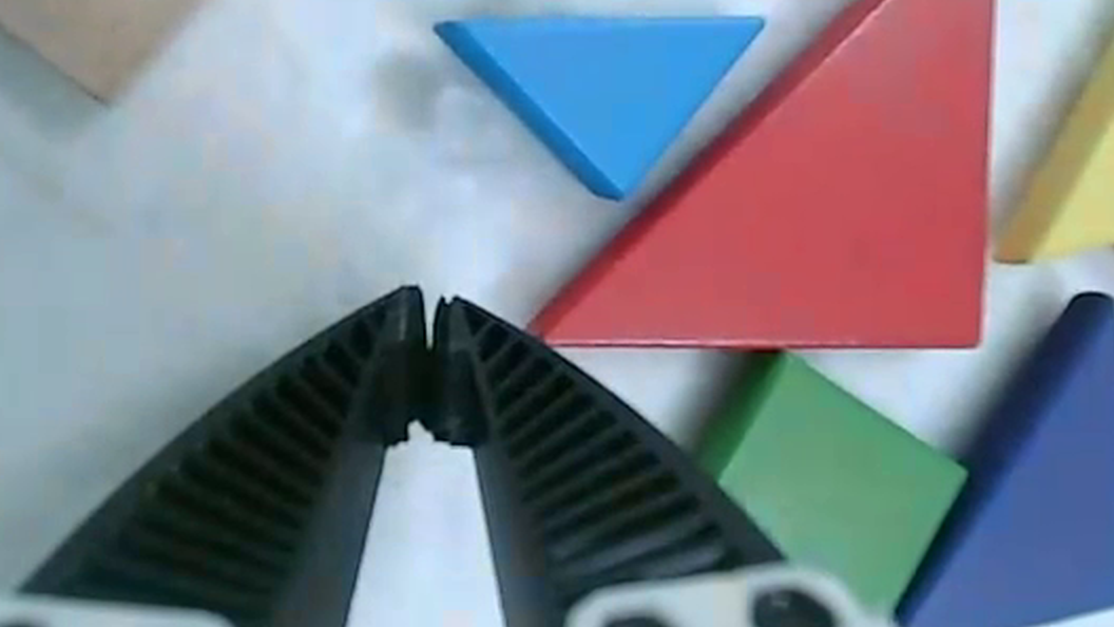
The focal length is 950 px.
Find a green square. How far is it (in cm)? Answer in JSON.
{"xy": [830, 478], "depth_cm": 13.8}
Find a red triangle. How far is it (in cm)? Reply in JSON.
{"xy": [836, 195], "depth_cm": 13.9}
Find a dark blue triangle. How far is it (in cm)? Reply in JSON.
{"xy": [1047, 482], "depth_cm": 14.9}
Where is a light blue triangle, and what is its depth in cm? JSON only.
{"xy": [604, 83], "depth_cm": 12.8}
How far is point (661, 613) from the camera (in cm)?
7.5
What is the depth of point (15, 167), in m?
0.12
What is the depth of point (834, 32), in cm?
14.2
